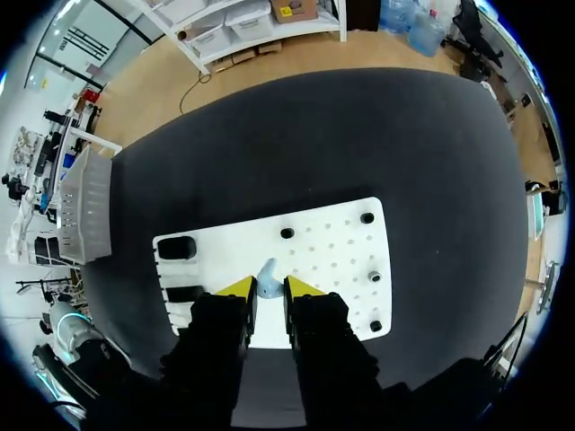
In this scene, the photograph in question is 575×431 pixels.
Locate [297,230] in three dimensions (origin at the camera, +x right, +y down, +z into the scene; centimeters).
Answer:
(2.1, 2.1, 18.8)

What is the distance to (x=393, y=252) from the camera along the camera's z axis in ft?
0.552

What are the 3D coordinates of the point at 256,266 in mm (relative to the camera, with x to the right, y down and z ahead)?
(-21, 60, 195)

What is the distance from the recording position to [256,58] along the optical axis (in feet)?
3.685

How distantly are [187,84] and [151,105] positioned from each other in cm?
48.5

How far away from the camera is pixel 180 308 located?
21.6cm

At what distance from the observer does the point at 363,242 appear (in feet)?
0.562

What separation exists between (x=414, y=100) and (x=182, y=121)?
13.35 inches

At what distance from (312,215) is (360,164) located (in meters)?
0.076

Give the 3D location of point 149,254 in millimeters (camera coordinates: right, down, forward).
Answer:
(-200, 71, 245)

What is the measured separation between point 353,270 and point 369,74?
249 mm

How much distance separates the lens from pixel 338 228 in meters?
0.178

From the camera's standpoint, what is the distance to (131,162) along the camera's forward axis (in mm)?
279

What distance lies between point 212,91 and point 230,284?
57.62 inches

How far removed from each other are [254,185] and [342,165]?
0.322ft

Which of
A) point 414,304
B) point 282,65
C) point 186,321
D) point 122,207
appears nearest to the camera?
point 414,304

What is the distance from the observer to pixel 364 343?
16.5 centimetres

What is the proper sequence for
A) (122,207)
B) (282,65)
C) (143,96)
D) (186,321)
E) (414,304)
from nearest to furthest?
(414,304) → (186,321) → (122,207) → (282,65) → (143,96)

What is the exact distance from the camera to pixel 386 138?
176 mm

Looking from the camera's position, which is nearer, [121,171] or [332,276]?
[332,276]

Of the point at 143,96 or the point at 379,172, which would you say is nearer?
the point at 379,172

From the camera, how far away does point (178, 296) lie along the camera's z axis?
193 millimetres
